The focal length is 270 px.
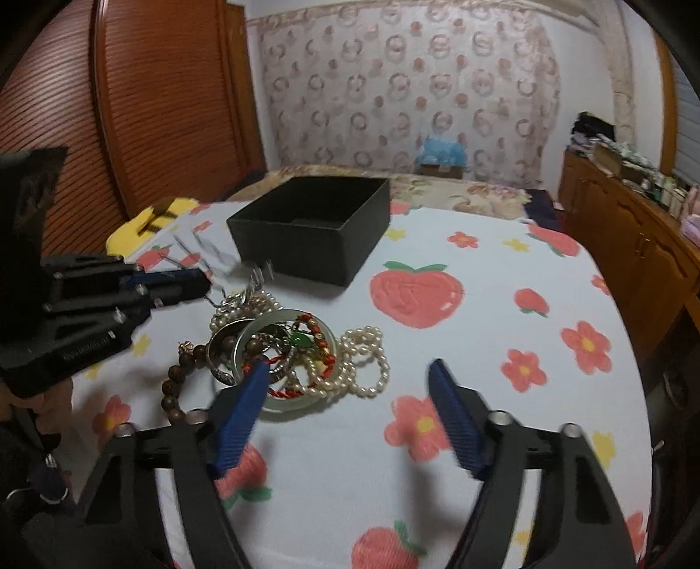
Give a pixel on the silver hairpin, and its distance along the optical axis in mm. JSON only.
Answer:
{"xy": [236, 299], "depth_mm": 219}

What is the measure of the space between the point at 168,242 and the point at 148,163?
70.0 centimetres

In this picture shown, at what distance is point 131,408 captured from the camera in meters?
0.150

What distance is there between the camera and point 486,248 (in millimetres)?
259

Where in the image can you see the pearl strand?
[363, 363]

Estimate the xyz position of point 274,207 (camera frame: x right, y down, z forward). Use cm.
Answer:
(-8.9, -10.4, 30.1)

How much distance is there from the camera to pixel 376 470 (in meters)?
0.121

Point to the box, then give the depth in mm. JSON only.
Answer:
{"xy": [315, 237], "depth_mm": 207}

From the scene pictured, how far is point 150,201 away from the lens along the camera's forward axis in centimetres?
76.7

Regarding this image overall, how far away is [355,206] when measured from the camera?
30.7 cm

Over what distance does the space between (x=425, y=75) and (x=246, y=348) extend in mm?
2108

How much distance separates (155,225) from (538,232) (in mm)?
878

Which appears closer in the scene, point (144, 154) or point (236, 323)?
point (236, 323)

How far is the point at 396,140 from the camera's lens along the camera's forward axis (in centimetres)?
180.5

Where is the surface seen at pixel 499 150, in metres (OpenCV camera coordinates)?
(1.112, -1.069, 1.551)

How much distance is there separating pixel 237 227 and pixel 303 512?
9.34 inches

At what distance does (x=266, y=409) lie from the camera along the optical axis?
154 millimetres

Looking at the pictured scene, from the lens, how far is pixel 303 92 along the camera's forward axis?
1.689 m

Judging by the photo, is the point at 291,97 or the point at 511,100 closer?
the point at 511,100

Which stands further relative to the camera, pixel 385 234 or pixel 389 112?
pixel 389 112
